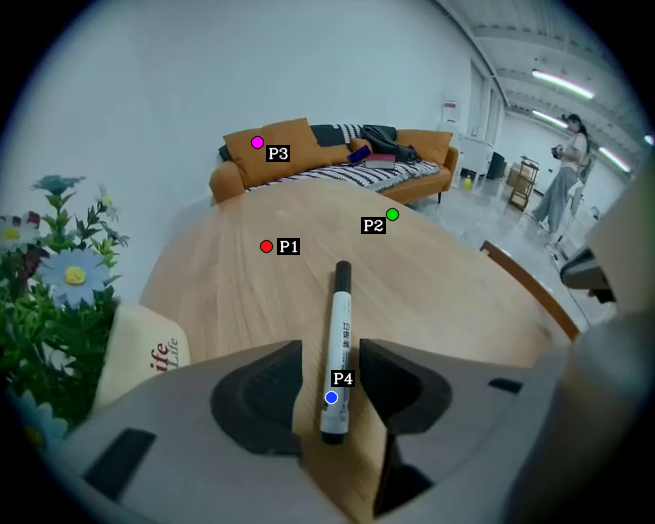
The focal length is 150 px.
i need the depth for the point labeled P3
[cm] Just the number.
66.1

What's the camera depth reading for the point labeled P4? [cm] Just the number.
7.8

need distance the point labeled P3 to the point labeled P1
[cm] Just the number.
82.4

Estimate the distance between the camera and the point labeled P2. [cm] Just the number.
25.3

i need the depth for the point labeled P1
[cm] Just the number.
21.3

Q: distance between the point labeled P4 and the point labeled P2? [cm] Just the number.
26.6

